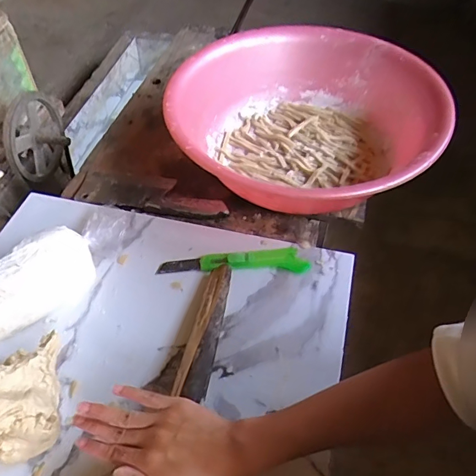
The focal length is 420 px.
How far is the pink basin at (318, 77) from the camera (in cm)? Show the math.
Opposite edges: (163, 118), (455, 118)
True size ≈ 45.5 cm
Size in pixels = 455 - 163 = 292 px
Distance = focal length * true size / size in pixels = 420 * 45.5 / 292 = 65.4 cm
